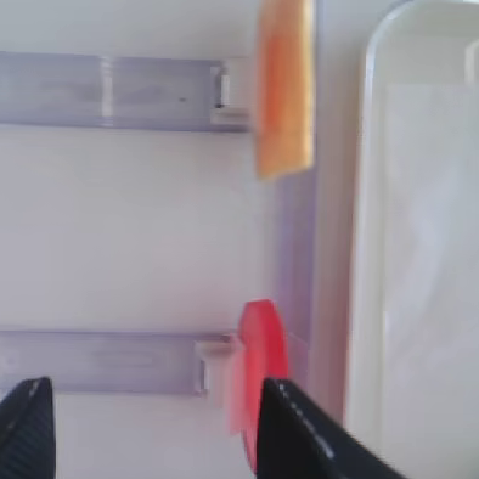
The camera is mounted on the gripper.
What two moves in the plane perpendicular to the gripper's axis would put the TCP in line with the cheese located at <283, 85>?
In gripper coordinates, pointing the fingers straight at the cheese located at <283, 85> calls for a shift of 5.1 cm to the right and 5.1 cm up.
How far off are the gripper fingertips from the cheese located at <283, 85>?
Straight-line range from the fingertips to the cheese located at <283, 85>: 15.5 cm.
